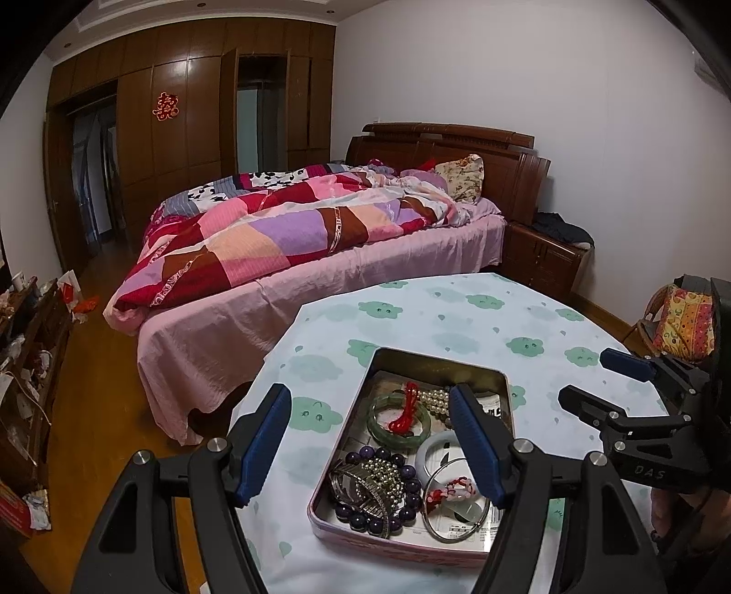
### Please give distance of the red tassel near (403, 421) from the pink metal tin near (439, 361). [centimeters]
around 8 cm

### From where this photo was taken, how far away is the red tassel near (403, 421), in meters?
around 0.25 m

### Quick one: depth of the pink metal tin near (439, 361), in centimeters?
around 29 cm

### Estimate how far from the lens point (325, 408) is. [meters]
around 0.28 m

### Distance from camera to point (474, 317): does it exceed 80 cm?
no

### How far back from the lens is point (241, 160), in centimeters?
around 314 cm

